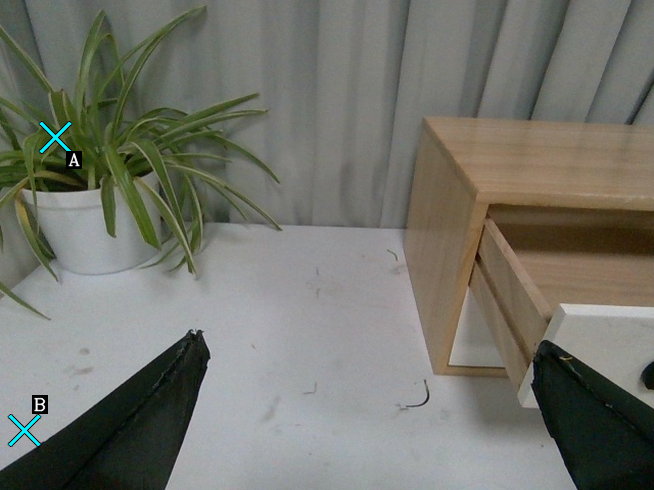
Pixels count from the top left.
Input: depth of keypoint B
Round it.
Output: 0.36 m
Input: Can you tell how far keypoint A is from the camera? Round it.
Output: 0.49 m
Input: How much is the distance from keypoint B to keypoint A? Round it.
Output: 0.33 m
